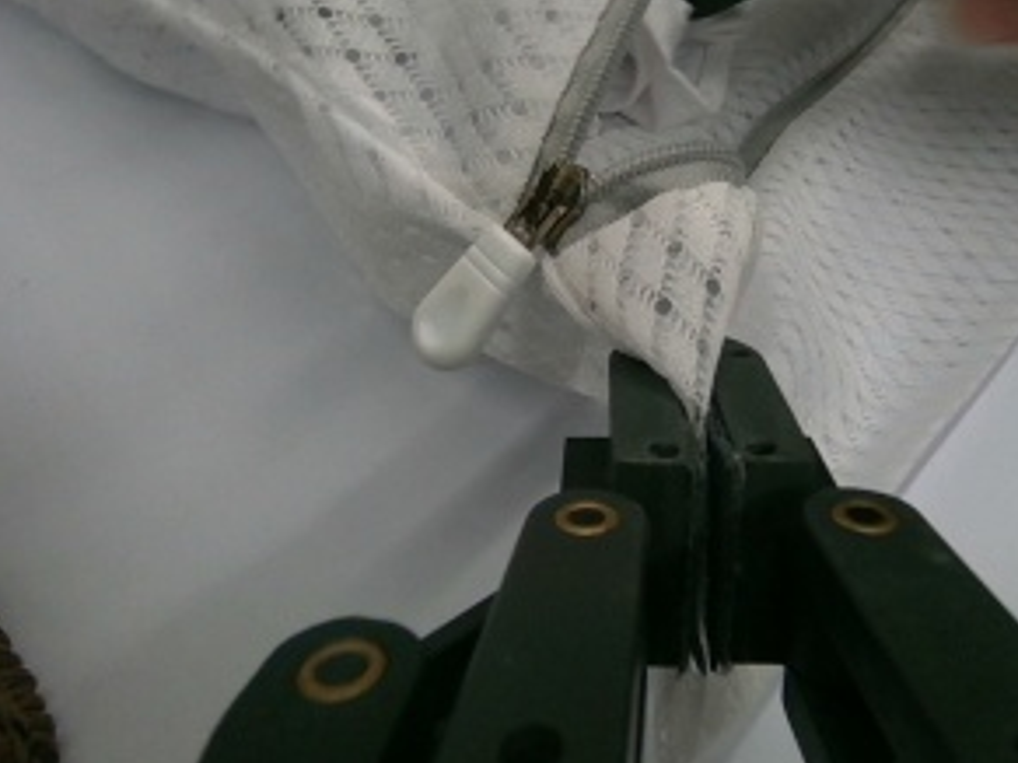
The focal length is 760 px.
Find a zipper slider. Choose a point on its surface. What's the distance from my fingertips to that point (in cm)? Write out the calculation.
Where the fingertips would meet: pixel (663, 404), depth ≈ 11.4 cm
Zipper slider: pixel (456, 316), depth ≈ 9.9 cm
Ahead = object depth - fingertip depth = 9.9 - 11.4 = -1.5 cm
Right of the fingertips ≈ -2.8 cm
Down from the fingertips ≈ -1.2 cm
Distance = sqrt(ahead^2 + right^2 + down^2) = sqrt((-1.5)^2 + (-2.8)^2 + (-1.2)^2) = 3.4 cm
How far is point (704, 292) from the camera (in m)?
0.092
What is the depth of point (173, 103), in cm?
16.4
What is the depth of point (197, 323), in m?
0.137
